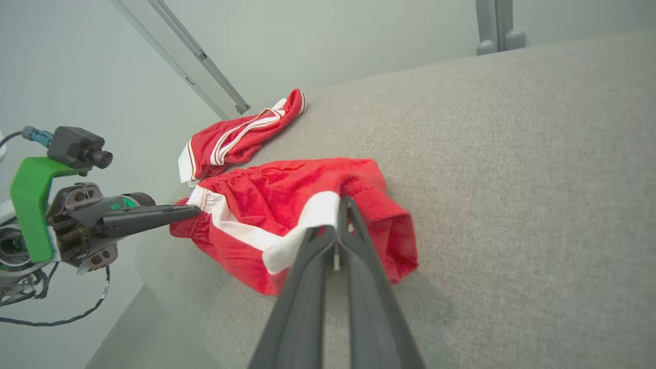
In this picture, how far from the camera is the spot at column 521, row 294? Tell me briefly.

Estimated at 151 mm.

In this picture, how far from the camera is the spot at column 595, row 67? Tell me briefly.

Estimated at 225 mm.

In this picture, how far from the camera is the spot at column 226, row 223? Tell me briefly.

Estimated at 215 mm.

